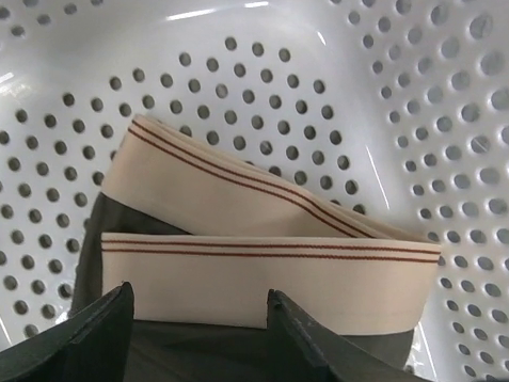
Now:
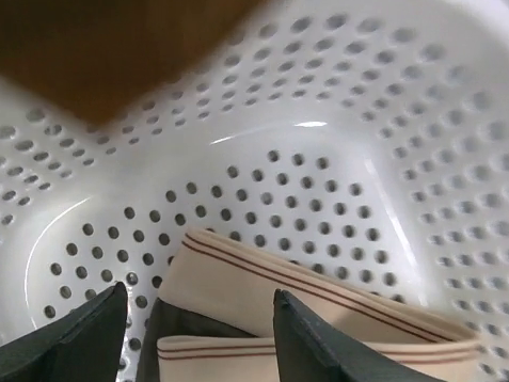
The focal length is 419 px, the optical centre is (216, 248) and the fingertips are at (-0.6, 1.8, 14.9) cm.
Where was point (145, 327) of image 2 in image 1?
[84, 227]
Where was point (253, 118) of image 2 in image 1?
out of view
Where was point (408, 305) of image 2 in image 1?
[369, 217]
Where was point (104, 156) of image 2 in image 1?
[35, 25]
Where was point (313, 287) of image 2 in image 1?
[269, 186]
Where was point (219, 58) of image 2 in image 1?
out of view
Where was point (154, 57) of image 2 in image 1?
out of view
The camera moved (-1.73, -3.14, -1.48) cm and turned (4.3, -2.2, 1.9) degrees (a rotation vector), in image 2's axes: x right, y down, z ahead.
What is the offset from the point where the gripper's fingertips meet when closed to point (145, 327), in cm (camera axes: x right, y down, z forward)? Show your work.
Match in image 1: (84, 227)
Lens distortion: small
Corrected for the turn = (84, 227) rotated by (-4.3, 2.2, -1.9) degrees = (101, 263)
Parallax in y = 263 - 327 = -64 px
Pixels from centre = 263 - 248 = 15 px
Depth = (focal length * move down - pixels from centre * move ahead) / parallax = (419 * (-3.14) - 15 * (-1.48)) / (-64) = (-1315.66 - (-22.2)) / (-64) = -1293.46 / (-64) = 20.2 cm
Right of the camera = (x - centre x) * depth / focal length = (145 - 216) * 20.2 / 419 = -3.4 cm
Down from the camera = (y - centre y) * depth / focal length = (327 - 248) * 20.2 / 419 = 3.8 cm
Offset = (right, down, depth) - fingertips = (-3.4, 3.8, 20.2) - (-0.6, 1.8, 14.9) = (-2.8, 2.0, 5.3) cm
Between the fingers? no
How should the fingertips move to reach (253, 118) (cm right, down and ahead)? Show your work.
Match in image 1: out of view, so can't triangulate
Depth by eye: about 19.6 cm
Right of the camera = (x - centre x) * depth / focal length = (253 - 216) * 19.6 / 419 = 1.7 cm
Down from the camera = (y - centre y) * depth / focal length = (118 - 248) * 19.6 / 419 = -6.1 cm
Offset = (right, down, depth) - fingertips = (1.7, -6.1, 19.6) - (-0.6, 1.8, 14.9) = (2.3, -7.9, 4.7) cm
Between the fingers? no
